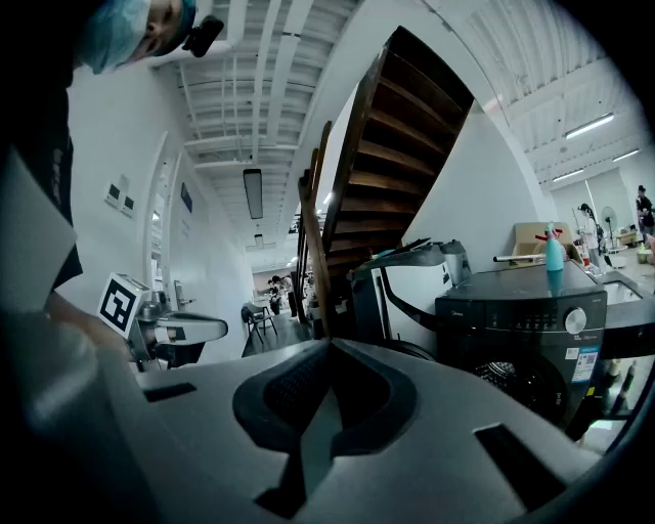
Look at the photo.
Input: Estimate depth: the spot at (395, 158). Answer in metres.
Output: 1.229 metres
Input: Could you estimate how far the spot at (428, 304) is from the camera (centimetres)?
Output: 76.4 centimetres
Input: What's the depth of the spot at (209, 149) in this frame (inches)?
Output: 40.6 inches
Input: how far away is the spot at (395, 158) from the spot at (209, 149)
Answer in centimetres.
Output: 176.6 centimetres
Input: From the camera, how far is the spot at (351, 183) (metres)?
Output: 1.265 metres
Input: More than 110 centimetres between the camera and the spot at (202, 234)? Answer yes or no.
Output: yes
